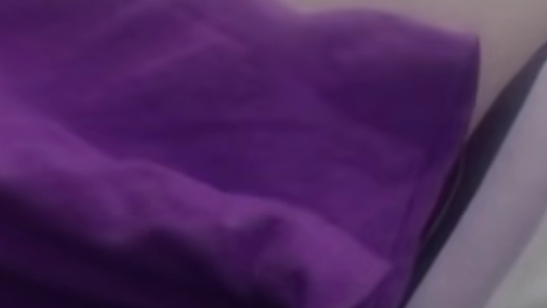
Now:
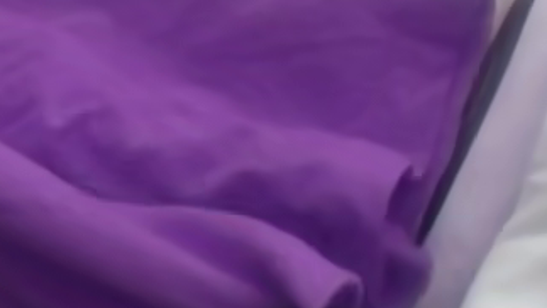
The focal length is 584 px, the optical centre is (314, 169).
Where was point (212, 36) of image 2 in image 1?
[84, 97]
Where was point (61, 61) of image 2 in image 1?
out of view
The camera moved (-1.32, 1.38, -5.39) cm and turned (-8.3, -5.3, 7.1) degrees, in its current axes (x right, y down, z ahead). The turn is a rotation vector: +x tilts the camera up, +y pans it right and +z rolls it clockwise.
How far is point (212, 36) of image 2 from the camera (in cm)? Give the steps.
In image 1: (84, 97)
Lens distortion: too large to triangulate
Depth by eye: about 19.3 cm
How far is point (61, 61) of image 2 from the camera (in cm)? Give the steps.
In image 1: out of view, so can't triangulate
Depth by eye: about 19.7 cm
